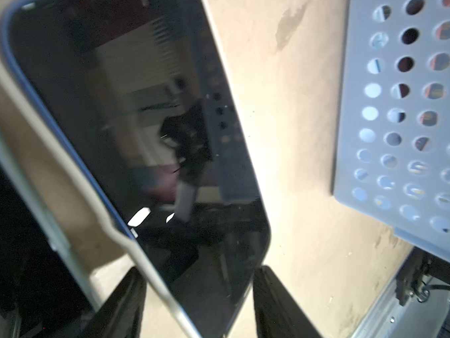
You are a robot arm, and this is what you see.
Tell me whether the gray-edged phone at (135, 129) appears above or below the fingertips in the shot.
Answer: above
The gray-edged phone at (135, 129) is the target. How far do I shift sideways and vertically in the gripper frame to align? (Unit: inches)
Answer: left by 1.0in, then up by 2.3in
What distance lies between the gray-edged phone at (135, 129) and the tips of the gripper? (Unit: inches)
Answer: 2.5in
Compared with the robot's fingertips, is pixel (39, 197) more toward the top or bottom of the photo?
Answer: top
